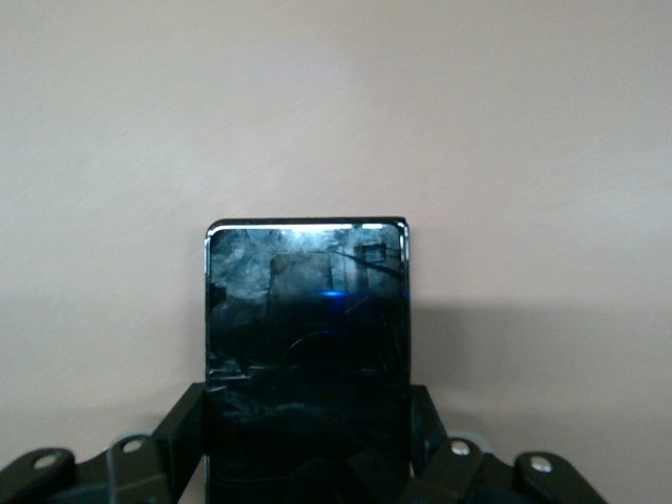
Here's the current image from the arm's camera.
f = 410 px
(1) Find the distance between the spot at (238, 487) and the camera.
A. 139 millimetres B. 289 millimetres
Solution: A. 139 millimetres
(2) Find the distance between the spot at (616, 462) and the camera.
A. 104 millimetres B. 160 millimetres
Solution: B. 160 millimetres
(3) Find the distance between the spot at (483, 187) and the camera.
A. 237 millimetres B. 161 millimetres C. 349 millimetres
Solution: B. 161 millimetres
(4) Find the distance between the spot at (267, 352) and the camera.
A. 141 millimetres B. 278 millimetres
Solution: A. 141 millimetres
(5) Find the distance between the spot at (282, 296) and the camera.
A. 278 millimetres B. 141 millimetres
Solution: B. 141 millimetres
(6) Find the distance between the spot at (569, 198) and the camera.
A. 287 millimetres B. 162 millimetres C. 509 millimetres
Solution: B. 162 millimetres
